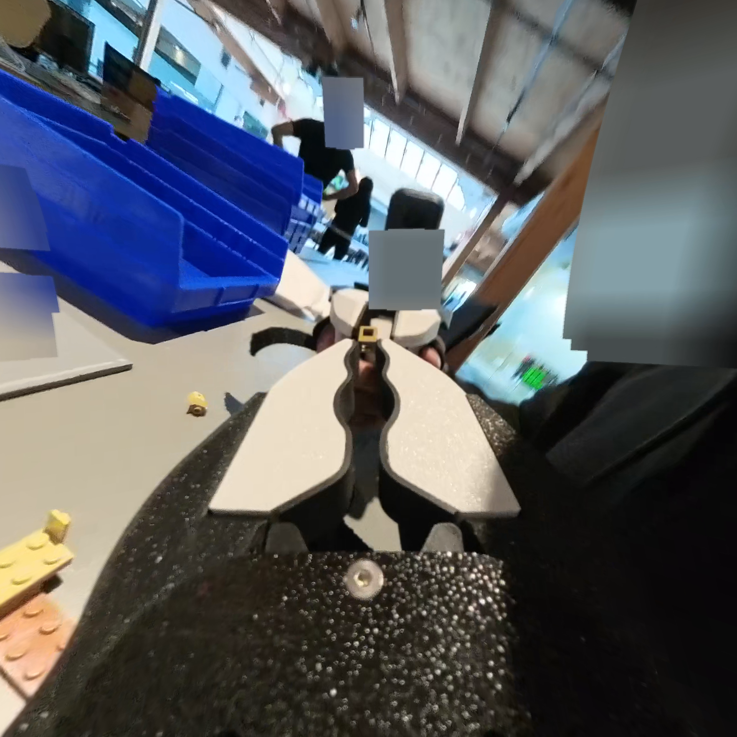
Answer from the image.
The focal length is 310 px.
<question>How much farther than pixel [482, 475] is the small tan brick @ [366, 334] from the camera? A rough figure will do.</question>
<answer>About 7 cm</answer>
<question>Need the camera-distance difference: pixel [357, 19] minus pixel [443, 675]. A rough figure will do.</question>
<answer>About 421 cm</answer>
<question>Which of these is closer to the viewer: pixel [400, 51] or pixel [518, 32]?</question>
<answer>Pixel [518, 32]</answer>
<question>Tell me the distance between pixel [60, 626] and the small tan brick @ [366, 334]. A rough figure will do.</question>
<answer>About 15 cm</answer>
